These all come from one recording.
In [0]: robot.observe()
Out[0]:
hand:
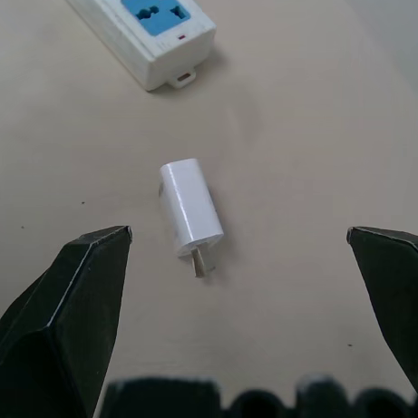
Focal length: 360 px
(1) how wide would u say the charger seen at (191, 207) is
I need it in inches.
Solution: 1.1
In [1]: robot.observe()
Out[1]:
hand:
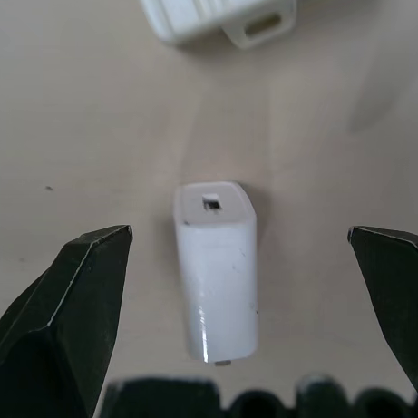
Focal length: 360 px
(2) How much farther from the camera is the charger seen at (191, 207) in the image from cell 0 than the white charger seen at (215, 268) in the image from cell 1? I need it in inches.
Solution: 3.4
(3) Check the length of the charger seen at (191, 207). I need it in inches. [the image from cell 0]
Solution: 2.6
